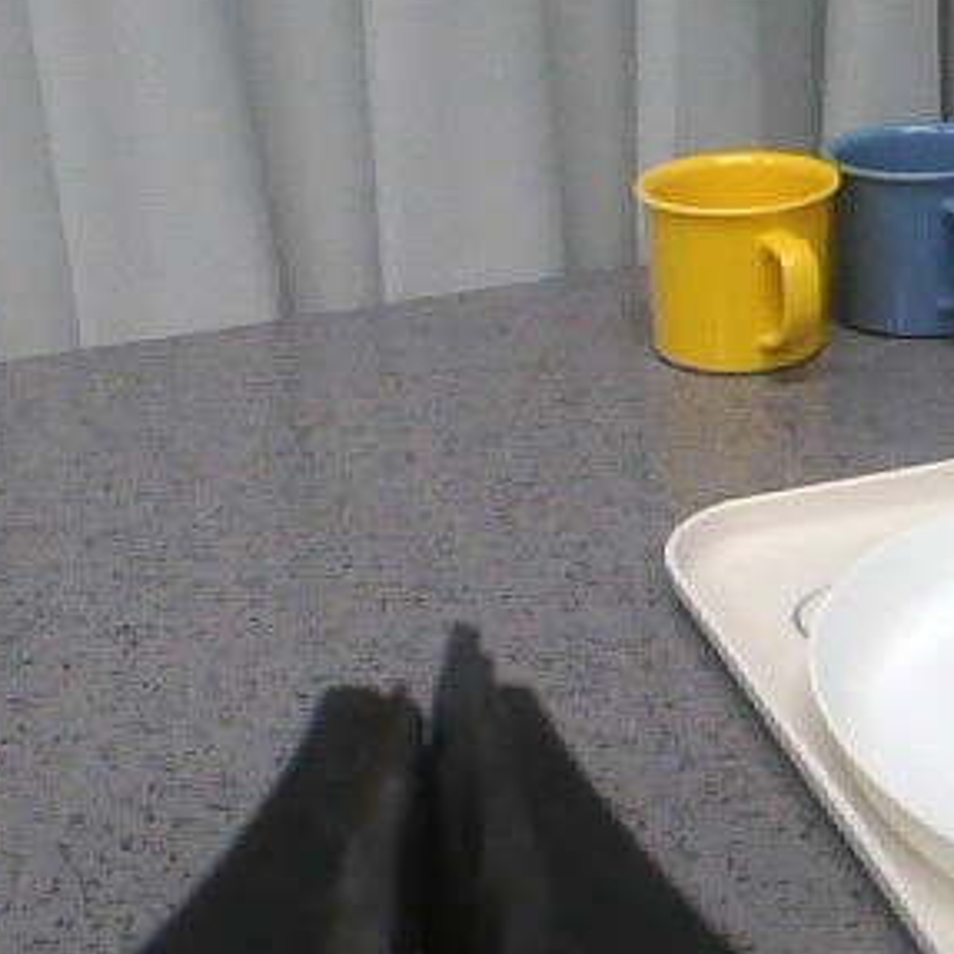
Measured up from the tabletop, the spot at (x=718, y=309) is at 1.1 in.
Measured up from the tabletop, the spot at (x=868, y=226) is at 1.8 in.
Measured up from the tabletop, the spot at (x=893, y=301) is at 0.7 in.
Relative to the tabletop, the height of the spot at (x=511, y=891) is 7.4 in.
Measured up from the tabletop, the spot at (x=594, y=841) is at 7.3 in.
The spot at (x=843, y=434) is 0.0 in above the tabletop.
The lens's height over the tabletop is 9.7 in.
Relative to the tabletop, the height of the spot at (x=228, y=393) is 0.0 in.
